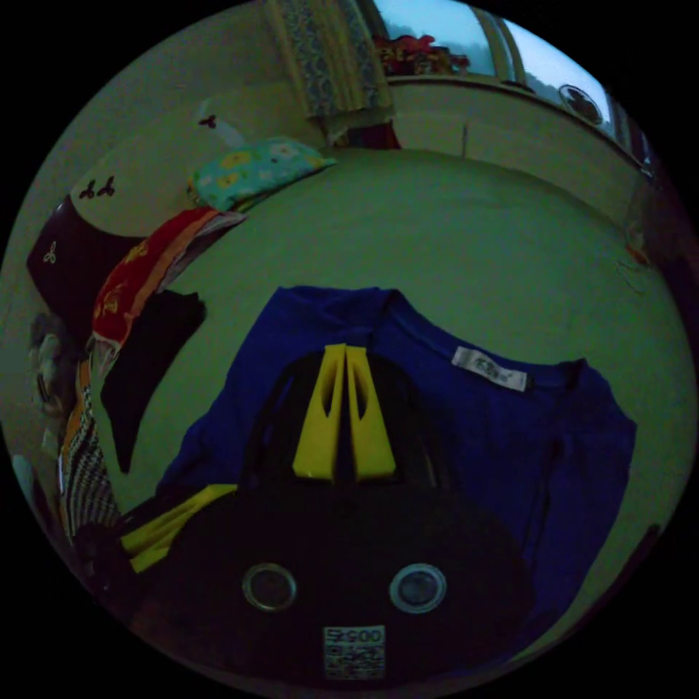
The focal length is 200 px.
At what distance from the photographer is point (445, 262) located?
0.332 m

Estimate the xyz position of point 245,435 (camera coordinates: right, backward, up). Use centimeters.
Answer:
(-13.3, -22.3, -10.1)

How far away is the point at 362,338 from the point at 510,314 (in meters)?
0.236

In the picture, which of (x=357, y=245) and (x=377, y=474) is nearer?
(x=377, y=474)

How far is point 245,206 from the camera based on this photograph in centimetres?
77.3

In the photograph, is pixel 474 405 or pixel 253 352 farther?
pixel 253 352

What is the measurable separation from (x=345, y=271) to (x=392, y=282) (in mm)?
94

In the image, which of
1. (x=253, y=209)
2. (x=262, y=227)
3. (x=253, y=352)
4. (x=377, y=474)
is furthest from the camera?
(x=253, y=209)

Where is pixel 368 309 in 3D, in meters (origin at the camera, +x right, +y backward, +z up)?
(0.023, -0.277, 0.062)

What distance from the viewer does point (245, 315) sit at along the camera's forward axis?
0.361m

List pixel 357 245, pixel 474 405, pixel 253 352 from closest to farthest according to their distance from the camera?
pixel 474 405, pixel 253 352, pixel 357 245

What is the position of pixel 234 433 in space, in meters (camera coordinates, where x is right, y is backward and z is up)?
(-0.149, -0.224, -0.101)

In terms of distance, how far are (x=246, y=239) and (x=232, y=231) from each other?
20.8 centimetres

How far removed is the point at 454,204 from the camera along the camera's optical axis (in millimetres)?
456

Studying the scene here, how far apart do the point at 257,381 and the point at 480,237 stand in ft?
1.723

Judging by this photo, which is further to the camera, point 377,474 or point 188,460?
point 188,460

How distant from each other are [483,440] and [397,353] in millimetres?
147

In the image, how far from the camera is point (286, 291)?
322mm

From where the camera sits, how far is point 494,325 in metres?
0.251

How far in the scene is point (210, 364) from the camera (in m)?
0.318

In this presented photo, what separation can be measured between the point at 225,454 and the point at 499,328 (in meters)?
0.411

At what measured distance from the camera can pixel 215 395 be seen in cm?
28.2

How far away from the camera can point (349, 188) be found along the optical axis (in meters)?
0.639
